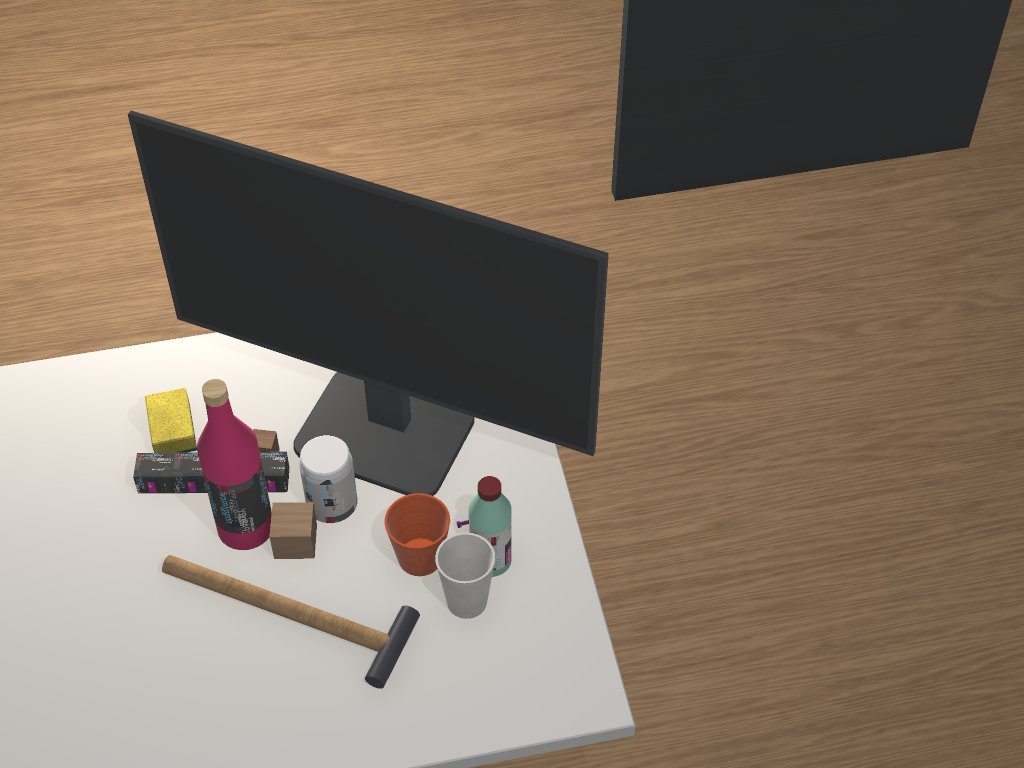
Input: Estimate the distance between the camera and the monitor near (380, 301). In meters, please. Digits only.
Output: 2.10
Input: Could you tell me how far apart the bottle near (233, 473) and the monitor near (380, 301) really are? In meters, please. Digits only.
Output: 0.28
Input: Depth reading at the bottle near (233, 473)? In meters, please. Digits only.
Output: 2.08
